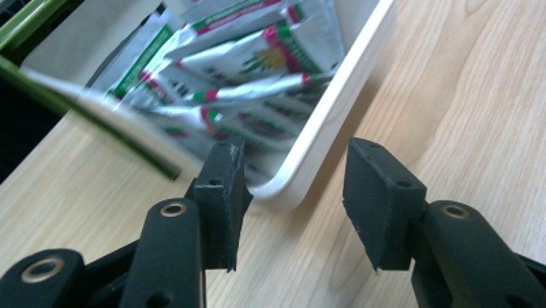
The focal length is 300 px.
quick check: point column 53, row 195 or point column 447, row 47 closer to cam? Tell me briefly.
Point column 447, row 47 is nearer the lens.

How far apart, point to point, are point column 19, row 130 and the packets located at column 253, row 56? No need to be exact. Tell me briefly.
Looks like 2.17 meters.

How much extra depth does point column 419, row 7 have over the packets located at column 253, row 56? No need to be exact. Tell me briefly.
by 0.06 meters

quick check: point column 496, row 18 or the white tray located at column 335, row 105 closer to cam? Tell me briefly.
That would be the white tray located at column 335, row 105.

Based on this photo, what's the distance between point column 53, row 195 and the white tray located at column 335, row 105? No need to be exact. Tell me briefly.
approx 0.33 meters

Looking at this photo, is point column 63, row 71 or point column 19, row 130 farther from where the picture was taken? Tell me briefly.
That would be point column 19, row 130.

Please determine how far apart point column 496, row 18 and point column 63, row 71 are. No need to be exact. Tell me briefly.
0.26 meters

